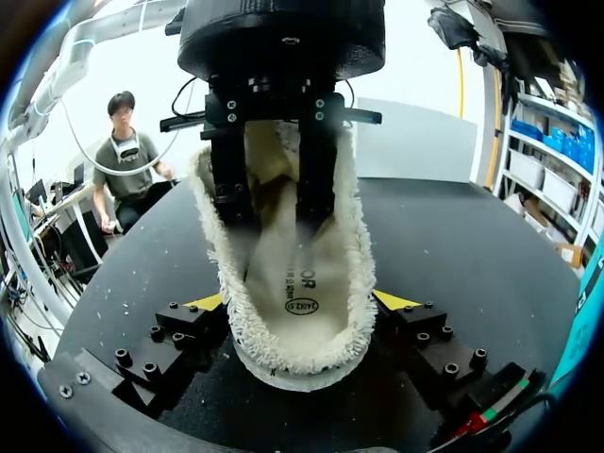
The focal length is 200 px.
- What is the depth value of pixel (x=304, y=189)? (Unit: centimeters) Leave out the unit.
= 11.8
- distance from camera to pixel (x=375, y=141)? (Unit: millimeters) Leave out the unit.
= 300
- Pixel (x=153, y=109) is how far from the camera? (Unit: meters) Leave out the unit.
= 1.044
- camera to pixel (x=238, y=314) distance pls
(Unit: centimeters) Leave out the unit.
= 7.5
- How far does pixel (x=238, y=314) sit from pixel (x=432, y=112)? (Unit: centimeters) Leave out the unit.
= 39.8
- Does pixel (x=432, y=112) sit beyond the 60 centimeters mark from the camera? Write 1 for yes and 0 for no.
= 0
